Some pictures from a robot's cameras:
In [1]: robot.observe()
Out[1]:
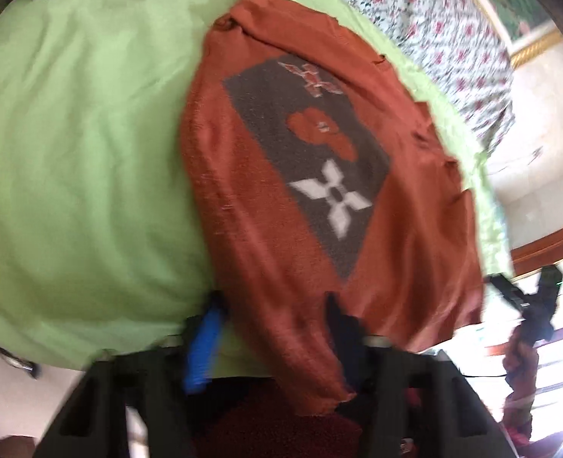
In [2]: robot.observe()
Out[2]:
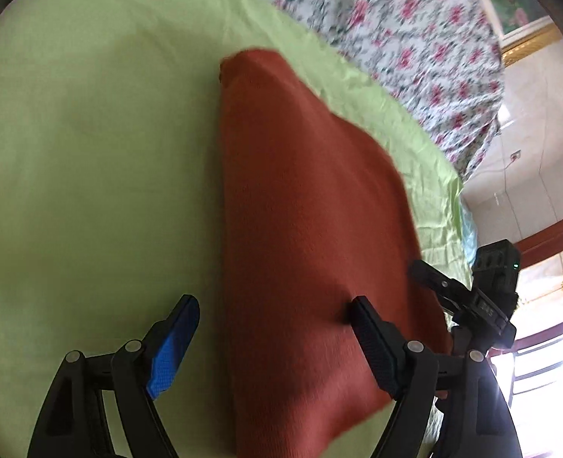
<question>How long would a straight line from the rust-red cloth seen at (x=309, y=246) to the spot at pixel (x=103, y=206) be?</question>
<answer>115 millimetres.</answer>
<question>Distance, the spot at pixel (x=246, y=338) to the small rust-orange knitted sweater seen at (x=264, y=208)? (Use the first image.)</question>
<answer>74 millimetres.</answer>
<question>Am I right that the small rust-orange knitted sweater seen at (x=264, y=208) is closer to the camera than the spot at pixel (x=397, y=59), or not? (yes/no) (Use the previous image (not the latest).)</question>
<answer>Yes.</answer>
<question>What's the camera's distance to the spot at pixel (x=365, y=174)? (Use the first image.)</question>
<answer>203 millimetres.</answer>
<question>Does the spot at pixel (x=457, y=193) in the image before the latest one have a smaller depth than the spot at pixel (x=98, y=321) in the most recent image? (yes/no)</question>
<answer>No.</answer>
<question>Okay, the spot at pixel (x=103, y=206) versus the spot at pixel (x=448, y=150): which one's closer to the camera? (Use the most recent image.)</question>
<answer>The spot at pixel (x=103, y=206).</answer>
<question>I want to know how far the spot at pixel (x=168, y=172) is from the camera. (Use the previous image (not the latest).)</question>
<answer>116 millimetres.</answer>
